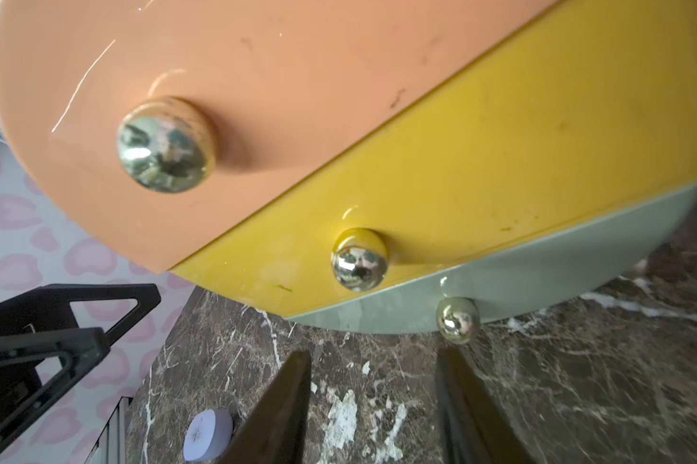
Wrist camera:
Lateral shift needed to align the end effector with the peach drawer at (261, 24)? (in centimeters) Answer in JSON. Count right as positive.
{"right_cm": -1.9}
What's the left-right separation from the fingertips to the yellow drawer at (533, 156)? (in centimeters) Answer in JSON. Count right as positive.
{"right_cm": 3.4}
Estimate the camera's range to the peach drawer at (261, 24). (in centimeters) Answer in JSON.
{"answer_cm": 5.6}
